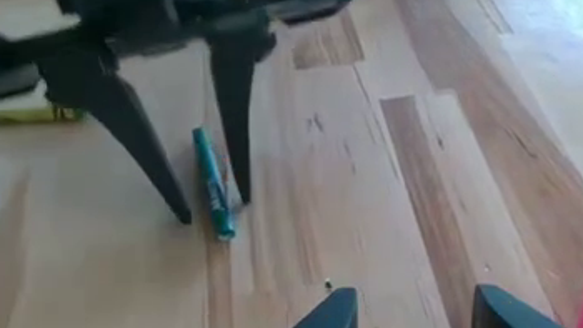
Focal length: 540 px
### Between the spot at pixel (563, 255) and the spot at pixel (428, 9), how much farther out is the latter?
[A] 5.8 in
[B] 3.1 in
[A] 5.8 in

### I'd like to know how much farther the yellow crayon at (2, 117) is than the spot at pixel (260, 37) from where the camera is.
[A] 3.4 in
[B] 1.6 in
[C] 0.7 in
[A] 3.4 in

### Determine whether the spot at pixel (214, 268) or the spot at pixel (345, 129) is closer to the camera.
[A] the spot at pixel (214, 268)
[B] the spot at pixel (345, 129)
[A] the spot at pixel (214, 268)

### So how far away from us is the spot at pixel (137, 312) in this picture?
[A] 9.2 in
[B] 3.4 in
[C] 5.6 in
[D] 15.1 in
[A] 9.2 in

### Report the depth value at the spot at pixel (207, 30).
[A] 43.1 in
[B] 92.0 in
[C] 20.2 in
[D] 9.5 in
[D] 9.5 in

